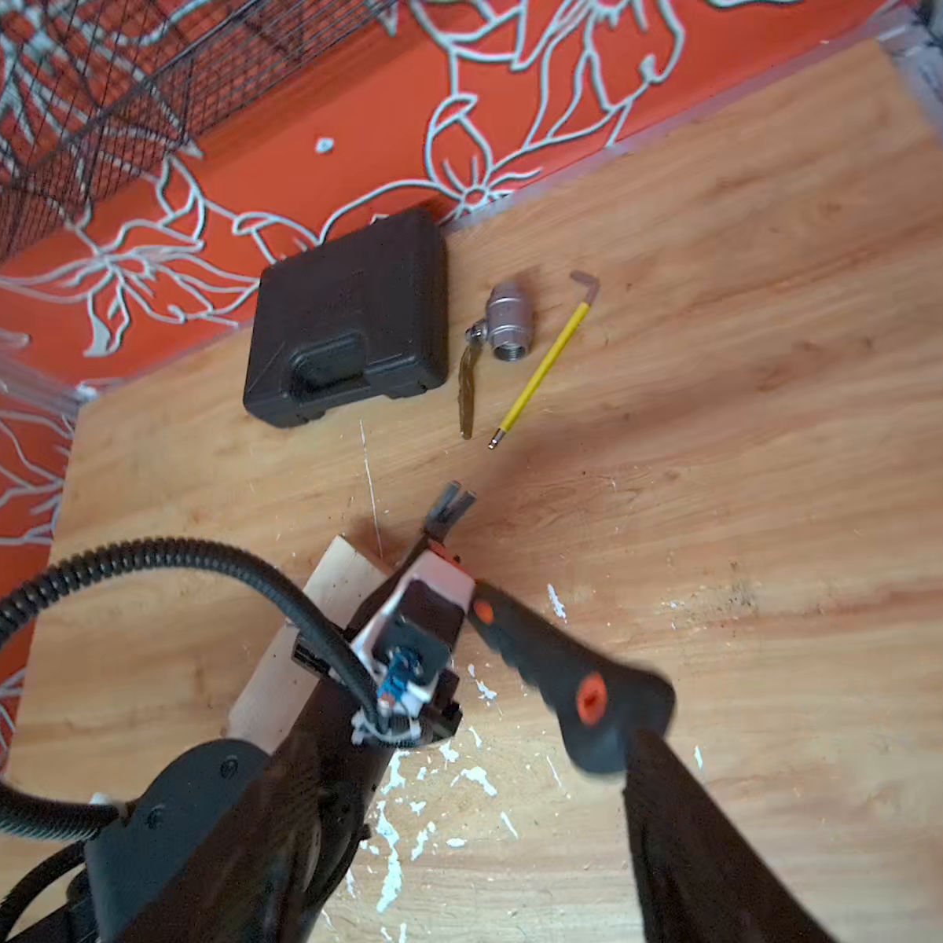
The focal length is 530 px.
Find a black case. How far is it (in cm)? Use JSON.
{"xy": [350, 316], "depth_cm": 55.8}
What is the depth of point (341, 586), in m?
0.487
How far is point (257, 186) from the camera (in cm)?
59.3
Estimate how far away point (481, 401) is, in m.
0.536
